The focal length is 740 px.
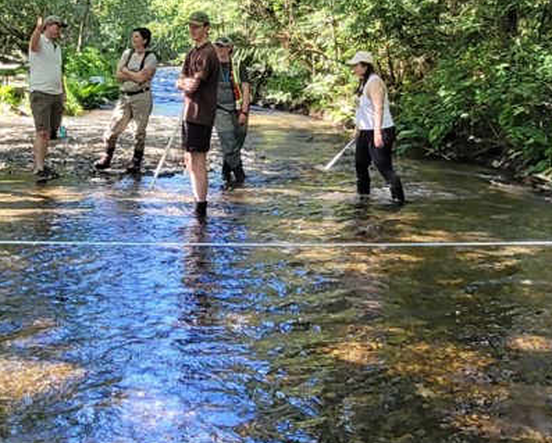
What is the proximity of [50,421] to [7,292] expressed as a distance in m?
2.22

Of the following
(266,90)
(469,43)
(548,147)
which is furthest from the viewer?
(266,90)

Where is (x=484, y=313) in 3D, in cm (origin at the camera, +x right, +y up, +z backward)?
(162, -69, -578)

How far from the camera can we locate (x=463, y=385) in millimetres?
4553

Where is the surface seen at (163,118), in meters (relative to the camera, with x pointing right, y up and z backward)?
(-3.24, 3.02, -21.24)

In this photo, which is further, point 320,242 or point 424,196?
point 424,196

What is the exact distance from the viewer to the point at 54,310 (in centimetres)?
564

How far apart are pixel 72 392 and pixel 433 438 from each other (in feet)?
6.58

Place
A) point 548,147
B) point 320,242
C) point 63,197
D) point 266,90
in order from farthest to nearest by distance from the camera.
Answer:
point 266,90 → point 548,147 → point 63,197 → point 320,242

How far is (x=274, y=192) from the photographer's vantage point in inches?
421

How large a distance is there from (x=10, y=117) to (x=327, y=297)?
15870 millimetres

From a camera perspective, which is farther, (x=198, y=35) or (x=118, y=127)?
(x=118, y=127)

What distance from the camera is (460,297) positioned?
612cm

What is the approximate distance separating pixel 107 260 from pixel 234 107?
14.5 feet

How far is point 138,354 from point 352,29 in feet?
47.5

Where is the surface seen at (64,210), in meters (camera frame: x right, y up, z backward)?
(-2.51, 0.16, -8.94)

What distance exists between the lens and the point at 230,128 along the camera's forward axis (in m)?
10.8

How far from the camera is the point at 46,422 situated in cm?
401

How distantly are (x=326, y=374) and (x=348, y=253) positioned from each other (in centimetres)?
282

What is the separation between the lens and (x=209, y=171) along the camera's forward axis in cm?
1260

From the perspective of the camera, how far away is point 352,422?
410cm

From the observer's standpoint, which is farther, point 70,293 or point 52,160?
point 52,160

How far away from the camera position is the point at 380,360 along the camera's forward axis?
4.88 m
